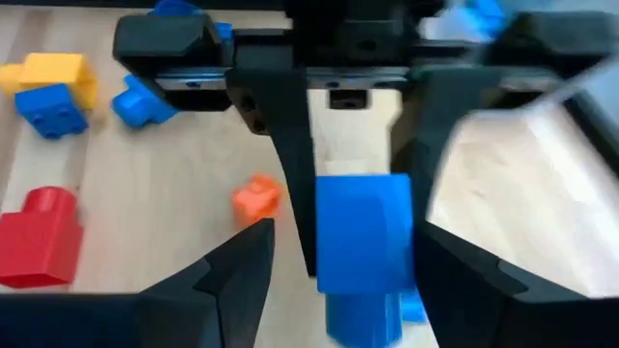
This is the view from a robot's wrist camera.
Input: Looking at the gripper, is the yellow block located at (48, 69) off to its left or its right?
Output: left
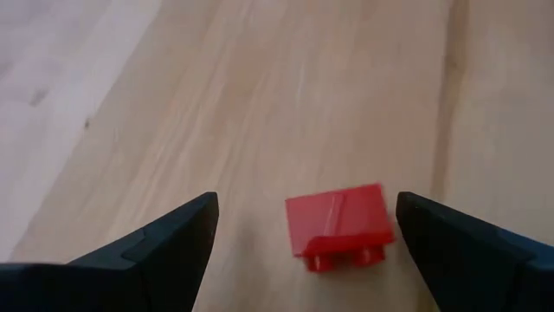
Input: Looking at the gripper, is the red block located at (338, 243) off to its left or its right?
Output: right
